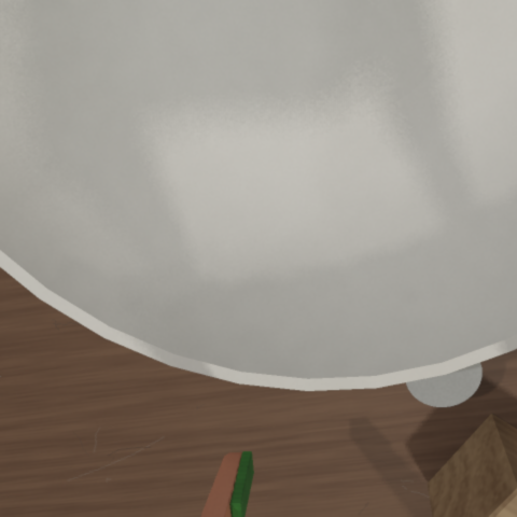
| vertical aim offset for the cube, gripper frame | down by 3.1 cm |
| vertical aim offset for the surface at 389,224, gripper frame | up by 3.9 cm |
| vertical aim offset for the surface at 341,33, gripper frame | up by 8.4 cm |
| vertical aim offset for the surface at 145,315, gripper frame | up by 2.6 cm |
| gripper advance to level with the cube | 2.9 cm |
